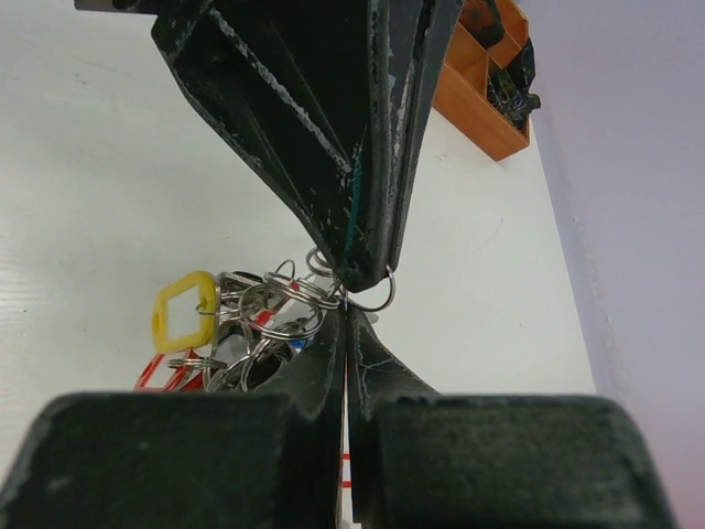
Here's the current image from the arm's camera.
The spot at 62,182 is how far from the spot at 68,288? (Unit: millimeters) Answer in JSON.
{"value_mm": 62}
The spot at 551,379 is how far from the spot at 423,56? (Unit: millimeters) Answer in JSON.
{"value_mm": 498}
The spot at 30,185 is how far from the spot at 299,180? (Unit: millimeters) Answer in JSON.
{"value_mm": 201}
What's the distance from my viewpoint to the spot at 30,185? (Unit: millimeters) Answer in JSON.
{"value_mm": 234}
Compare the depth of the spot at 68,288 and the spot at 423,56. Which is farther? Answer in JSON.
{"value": "spot at 68,288"}
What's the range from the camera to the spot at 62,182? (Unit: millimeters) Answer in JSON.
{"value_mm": 244}
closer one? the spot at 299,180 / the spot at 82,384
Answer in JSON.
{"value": "spot at 299,180"}
